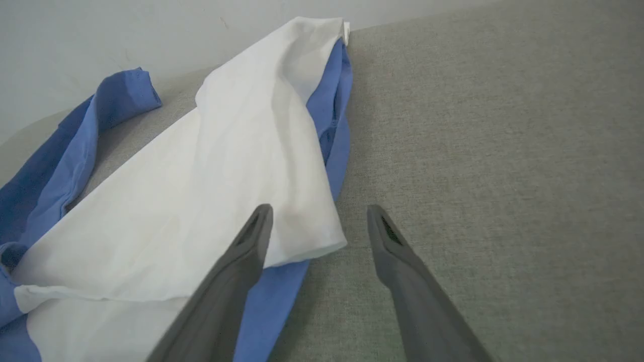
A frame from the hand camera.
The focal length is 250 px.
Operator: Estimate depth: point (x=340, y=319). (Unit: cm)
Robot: 12.9
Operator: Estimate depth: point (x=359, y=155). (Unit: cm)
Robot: 17.7
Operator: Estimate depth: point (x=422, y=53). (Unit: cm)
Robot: 22.8
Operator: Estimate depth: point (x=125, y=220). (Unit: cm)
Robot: 18.8
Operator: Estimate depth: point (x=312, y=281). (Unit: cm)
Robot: 14.0
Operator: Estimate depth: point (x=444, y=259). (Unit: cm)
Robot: 13.0
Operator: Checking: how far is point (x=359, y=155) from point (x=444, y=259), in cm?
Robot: 8.5
